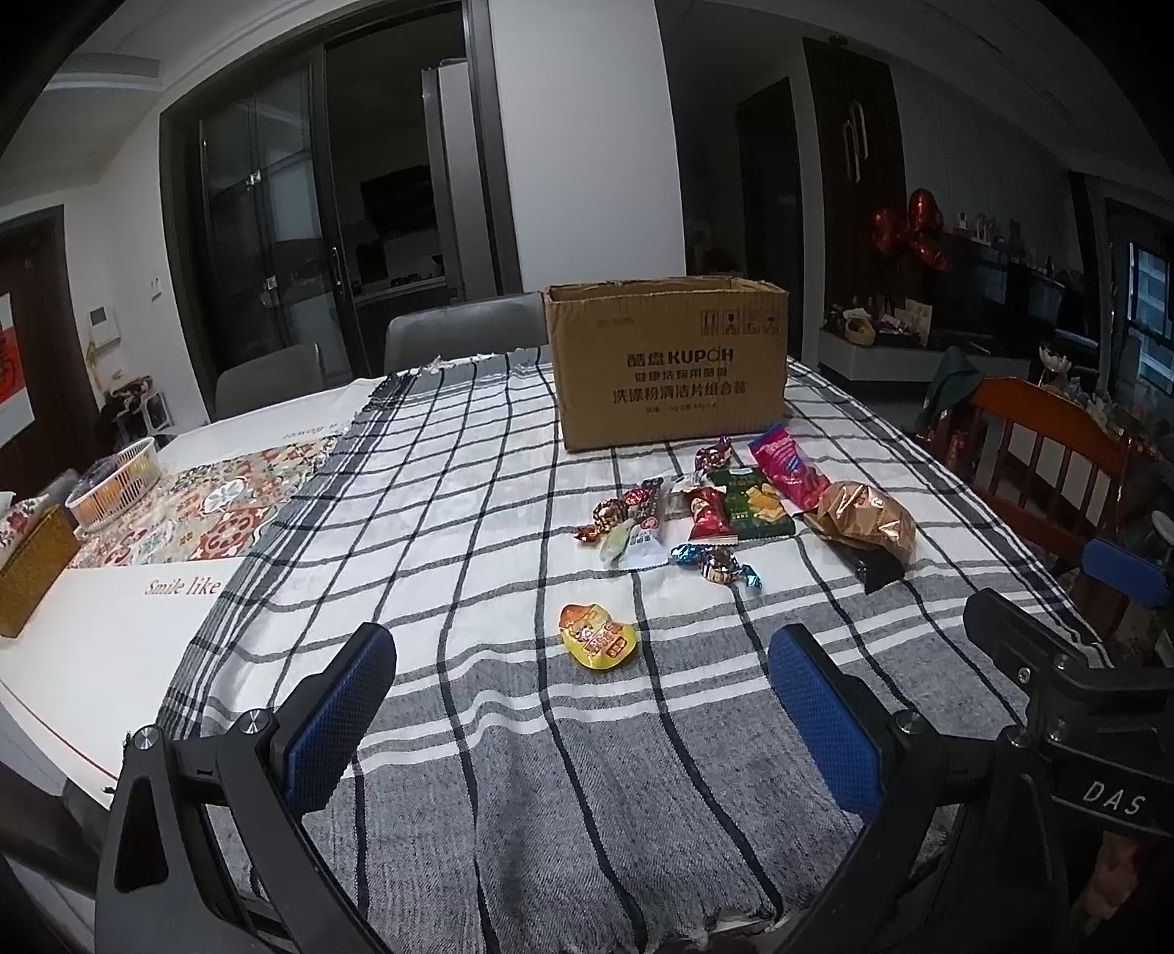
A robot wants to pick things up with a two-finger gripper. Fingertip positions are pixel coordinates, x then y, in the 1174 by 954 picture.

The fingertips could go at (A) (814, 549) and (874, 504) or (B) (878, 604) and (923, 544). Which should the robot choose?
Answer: A

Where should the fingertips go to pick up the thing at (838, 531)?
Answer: [[813, 503], [920, 547]]

